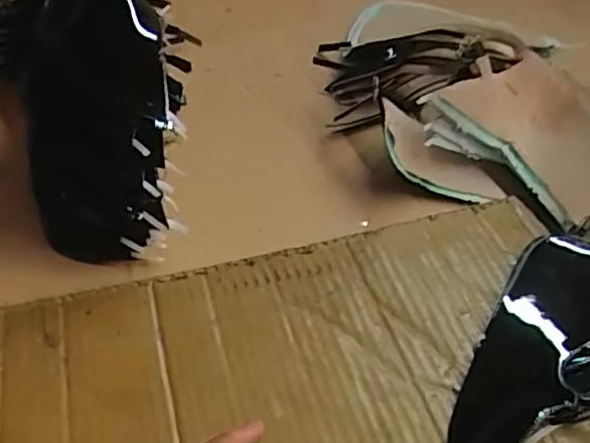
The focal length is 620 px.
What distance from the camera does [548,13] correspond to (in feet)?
3.124

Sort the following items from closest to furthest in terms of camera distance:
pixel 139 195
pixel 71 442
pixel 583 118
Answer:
pixel 71 442
pixel 139 195
pixel 583 118

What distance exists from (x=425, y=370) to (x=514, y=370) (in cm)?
14.1

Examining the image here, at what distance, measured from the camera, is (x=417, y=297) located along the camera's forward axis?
435 millimetres

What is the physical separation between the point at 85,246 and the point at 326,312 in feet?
0.603

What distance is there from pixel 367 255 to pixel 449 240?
6.9cm

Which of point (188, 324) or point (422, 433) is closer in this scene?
point (422, 433)

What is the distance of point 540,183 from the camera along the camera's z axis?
486 millimetres

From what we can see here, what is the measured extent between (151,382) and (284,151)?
0.284 m

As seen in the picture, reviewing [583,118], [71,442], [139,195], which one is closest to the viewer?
[71,442]

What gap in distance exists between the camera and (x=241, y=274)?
1.478 feet

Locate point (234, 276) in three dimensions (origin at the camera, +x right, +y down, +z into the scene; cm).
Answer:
(-4.4, 4.0, 45.0)

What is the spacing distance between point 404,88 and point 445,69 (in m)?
0.042

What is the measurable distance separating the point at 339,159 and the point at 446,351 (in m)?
0.238

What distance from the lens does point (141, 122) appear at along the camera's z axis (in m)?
0.391

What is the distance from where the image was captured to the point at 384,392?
384mm

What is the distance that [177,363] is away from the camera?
1.305ft

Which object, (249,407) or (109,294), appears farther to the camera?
(109,294)

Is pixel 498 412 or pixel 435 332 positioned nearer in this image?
pixel 435 332

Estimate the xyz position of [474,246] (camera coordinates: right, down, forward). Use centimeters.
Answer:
(13.6, 1.9, 47.0)

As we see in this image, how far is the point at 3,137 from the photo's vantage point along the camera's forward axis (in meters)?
0.575

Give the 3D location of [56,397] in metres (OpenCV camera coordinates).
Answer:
(-0.147, 0.108, 0.376)

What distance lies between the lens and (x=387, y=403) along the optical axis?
0.377 metres
